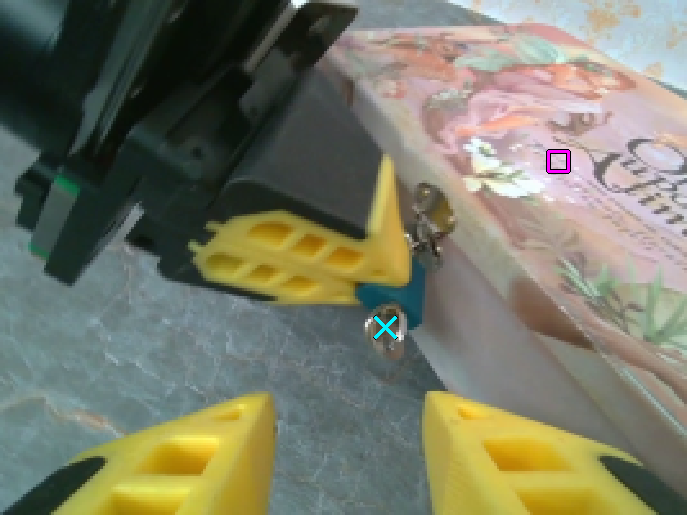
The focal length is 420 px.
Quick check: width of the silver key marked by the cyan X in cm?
Probably around 1.4 centimetres.
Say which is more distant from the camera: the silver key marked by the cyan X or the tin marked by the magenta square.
The tin is further away.
